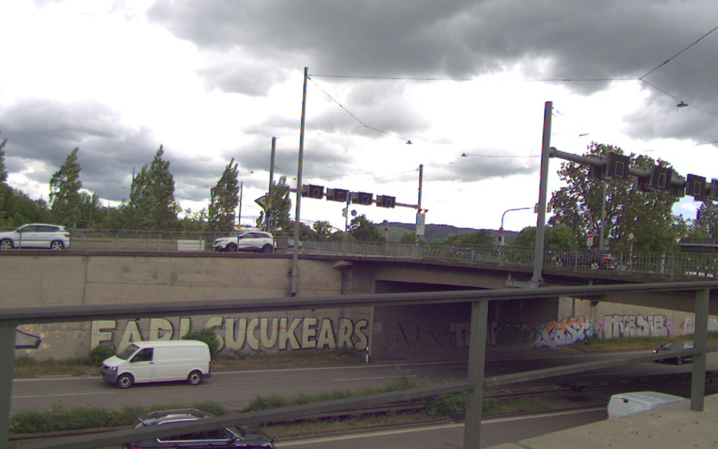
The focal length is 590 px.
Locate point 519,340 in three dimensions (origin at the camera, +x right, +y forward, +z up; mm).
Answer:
(13681, 52513, -9602)

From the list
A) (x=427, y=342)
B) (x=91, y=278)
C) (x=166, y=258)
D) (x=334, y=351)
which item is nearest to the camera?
(x=91, y=278)

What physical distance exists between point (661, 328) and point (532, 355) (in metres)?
31.3

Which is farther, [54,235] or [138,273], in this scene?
[138,273]

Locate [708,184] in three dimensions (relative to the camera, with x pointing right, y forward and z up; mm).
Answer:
(21409, 39251, 2357)

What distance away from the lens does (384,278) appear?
4293 centimetres

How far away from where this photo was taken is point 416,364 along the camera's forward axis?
37805 mm

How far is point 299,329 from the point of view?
38.9 meters

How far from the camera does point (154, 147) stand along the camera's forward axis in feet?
166

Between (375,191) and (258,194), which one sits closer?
(258,194)

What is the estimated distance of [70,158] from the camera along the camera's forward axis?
40892mm

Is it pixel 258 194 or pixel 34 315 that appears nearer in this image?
pixel 34 315

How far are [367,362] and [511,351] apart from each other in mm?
15095

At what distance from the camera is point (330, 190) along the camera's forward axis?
61.6 meters

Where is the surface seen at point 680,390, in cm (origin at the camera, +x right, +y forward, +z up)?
(1782, 3489, -895)

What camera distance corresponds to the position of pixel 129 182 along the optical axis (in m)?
43.5

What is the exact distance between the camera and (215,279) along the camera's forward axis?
35.5m

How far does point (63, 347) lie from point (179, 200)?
86.3 ft

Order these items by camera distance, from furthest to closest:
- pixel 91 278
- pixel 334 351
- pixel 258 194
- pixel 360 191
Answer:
1. pixel 360 191
2. pixel 258 194
3. pixel 334 351
4. pixel 91 278

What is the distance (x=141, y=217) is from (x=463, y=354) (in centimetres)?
2552

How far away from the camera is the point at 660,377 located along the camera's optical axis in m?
38.6

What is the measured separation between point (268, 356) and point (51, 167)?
68.4 feet

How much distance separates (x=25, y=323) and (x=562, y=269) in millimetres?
26914
